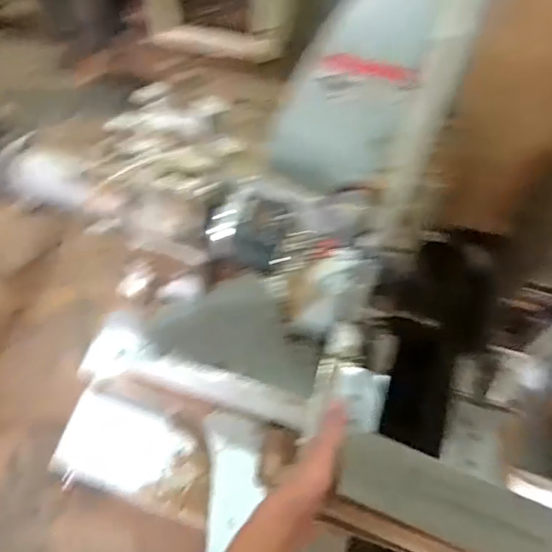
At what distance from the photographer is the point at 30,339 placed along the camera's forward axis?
1426 millimetres

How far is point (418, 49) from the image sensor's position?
67.8 cm

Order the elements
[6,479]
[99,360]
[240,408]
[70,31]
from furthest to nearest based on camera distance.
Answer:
[70,31]
[6,479]
[99,360]
[240,408]

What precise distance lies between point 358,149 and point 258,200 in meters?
0.20

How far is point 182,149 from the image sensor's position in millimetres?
730

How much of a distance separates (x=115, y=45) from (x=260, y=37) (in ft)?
1.71

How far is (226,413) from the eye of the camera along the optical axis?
84.3cm

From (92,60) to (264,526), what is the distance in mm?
1887

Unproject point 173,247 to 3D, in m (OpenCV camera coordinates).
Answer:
(-0.172, -0.044, 0.852)

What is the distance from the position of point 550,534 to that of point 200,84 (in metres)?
1.78

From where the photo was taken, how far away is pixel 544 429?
2.640 ft

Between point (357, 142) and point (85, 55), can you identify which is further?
point (85, 55)

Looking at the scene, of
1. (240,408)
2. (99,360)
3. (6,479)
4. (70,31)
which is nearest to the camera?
(240,408)

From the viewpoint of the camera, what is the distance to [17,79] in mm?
1839

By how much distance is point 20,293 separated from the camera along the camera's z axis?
154.5 cm

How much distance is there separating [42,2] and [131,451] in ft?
5.21

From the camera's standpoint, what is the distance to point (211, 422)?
2.767 feet

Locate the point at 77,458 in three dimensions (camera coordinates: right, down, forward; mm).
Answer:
(-338, 309, 848)

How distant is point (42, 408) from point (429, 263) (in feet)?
3.52

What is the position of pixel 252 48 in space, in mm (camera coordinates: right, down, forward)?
(-89, -771, 1814)

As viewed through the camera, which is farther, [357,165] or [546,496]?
[357,165]

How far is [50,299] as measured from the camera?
144.8 centimetres

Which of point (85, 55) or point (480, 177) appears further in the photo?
point (85, 55)
